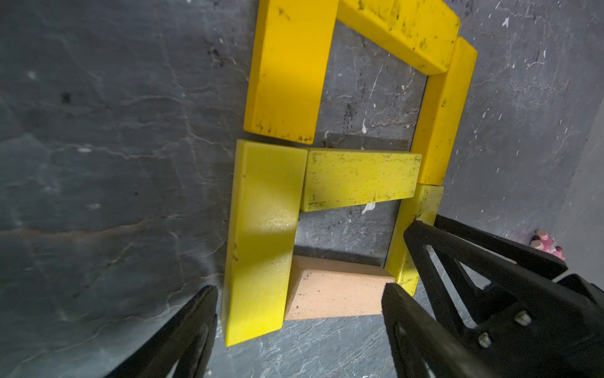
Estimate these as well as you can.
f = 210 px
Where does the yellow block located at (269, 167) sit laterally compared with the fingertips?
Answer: left: 1.3 centimeters
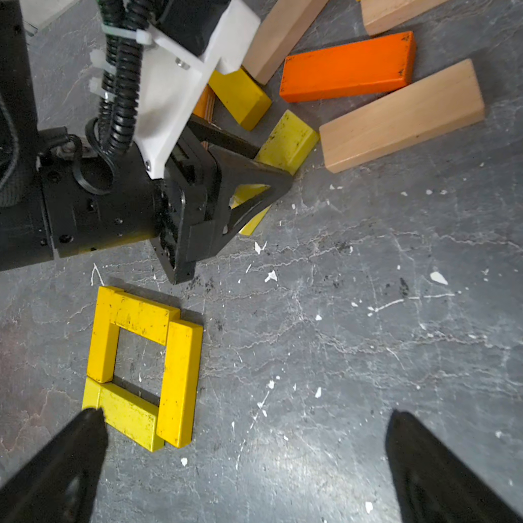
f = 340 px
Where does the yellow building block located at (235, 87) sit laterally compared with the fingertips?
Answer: left: 1.5 centimeters
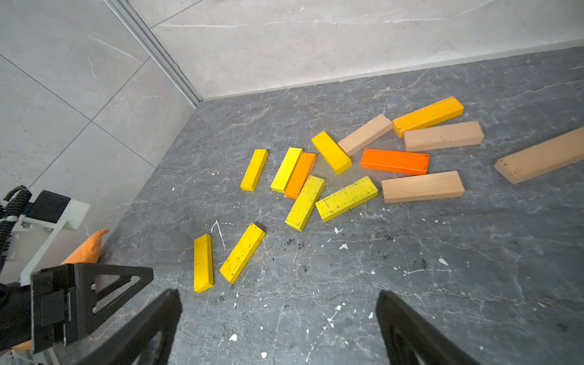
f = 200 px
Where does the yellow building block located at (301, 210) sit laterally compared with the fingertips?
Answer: right: 3.0 centimeters
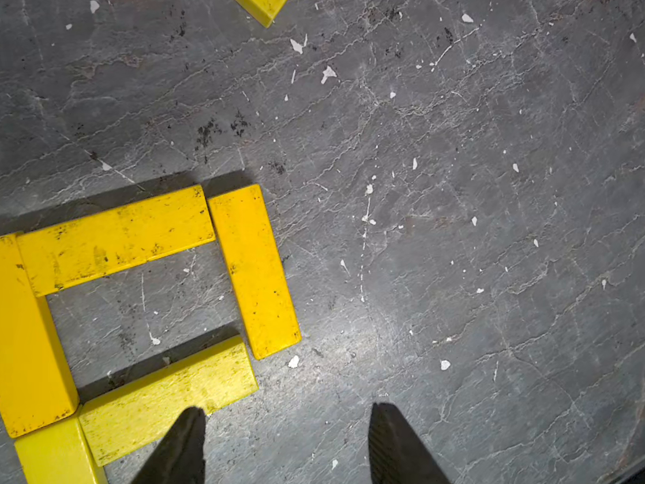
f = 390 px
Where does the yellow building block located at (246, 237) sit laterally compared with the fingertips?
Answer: left: 2.3 centimeters
